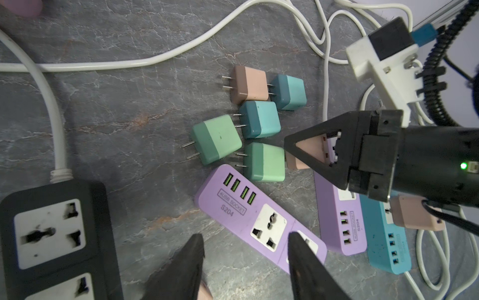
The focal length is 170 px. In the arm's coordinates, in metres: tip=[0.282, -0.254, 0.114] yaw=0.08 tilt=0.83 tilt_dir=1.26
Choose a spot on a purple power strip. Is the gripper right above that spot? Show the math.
Purple power strip: at (237, 213)
Where the gripper would land: (204, 223)
Error right in the picture ≈ 0.026 m
Error up in the picture ≈ 0.011 m
Picture right, in the arm's axes = (cos(yaw), sin(yaw)) = (cos(0.08), sin(0.08)) = (0.997, 0.080)
Picture up, in the arm's axes = (-sin(yaw), cos(yaw)) = (-0.080, 0.997)
Move = error right × picture right + error up × picture up = 0.026 × (0.997, 0.080) + 0.011 × (-0.080, 0.997) = (0.025, 0.013) m
Target = tip + move = (0.282, -0.254) + (0.025, 0.013) = (0.307, -0.241) m
Distance to move = √(0.025² + 0.013²) = 0.028 m
Lined up (within 0.02 m)? 0.028 ≥ 0.02, so no
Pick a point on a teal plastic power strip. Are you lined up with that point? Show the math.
Teal plastic power strip: at (388, 249)
Where the gripper would land: (204, 223)
Error right in the picture ≈ 0.253 m
Error up in the picture ≈ -0.039 m
Picture right, in the arm's axes = (cos(yaw), sin(yaw)) = (cos(0.08), sin(0.08)) = (0.997, 0.080)
Picture up, in the arm's axes = (-sin(yaw), cos(yaw)) = (-0.080, 0.997)
Move = error right × picture right + error up × picture up = 0.253 × (0.997, 0.080) + (-0.039) × (-0.080, 0.997) = (0.255, -0.019) m
Target = tip + move = (0.282, -0.254) + (0.255, -0.019) = (0.537, -0.273) m
Distance to move = √(0.255² + (-0.019)²) = 0.256 m
Lined up (within 0.02 m)? 0.256 ≥ 0.02, so no
